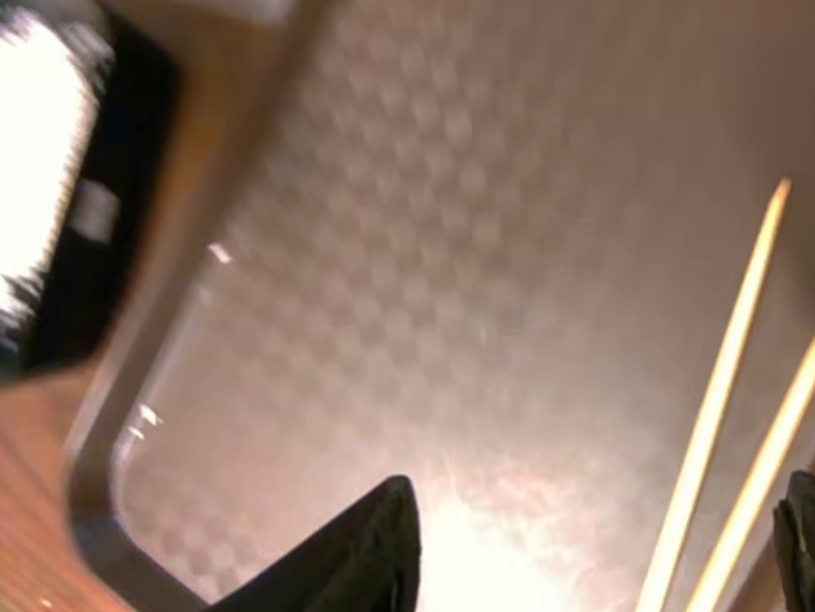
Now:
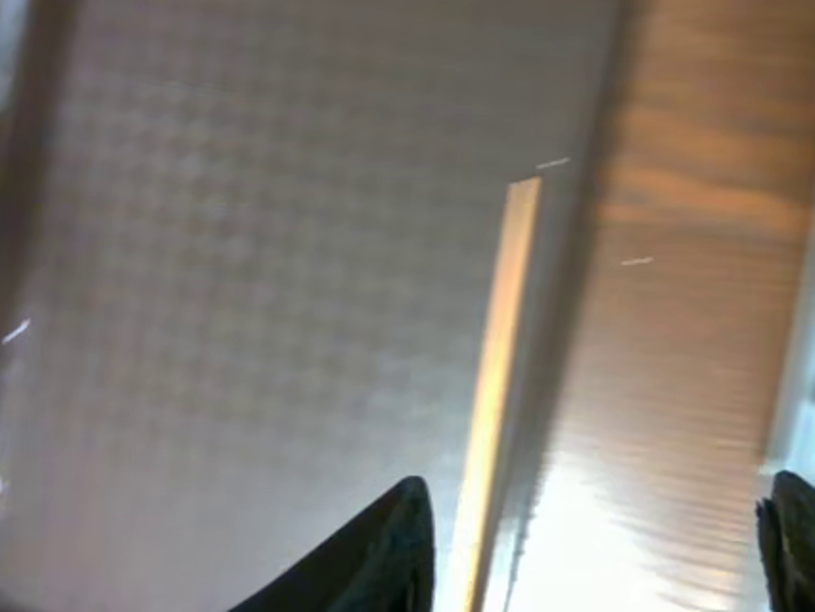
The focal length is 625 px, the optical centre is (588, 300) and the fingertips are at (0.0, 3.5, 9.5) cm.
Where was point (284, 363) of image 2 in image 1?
[505, 380]
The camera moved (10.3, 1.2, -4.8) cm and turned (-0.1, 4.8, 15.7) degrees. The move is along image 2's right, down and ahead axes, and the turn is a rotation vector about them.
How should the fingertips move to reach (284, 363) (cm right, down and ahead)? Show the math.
Same point in image 1: (505, 380)
Lens distortion: small
Without the rotation = (505, 380) rotated by (0.1, -4.8, -15.7) degrees = (477, 407)
Disparity in x = 477 − 284 = 193 px
Pixels from centre = 477 − 588 = -111 px
Depth = (focal length × move right − pixels from centre × move ahead) / disparity = (625 × 10.3 − (-111) × (-4.8)) / 193 = (6437.5 − 532.8) / 193 = 5904.7 / 193 = 30.6 cm
Right of the camera = (x − centre x) × depth / focal length = (284 − 588) × 30.6 / 625 = -14.9 cm
Down from the camera = (y − centre y) × depth / focal length = (363 − 300) × 30.6 / 625 = 3.1 cm
From the fingertips = (right, down, depth) − fingertips = (-14.9, 3.1, 30.6) − (0.0, 3.5, 9.5) = (-14.9, -0.4, 21.1) cm
Would the fingertips close on that exact spot? no
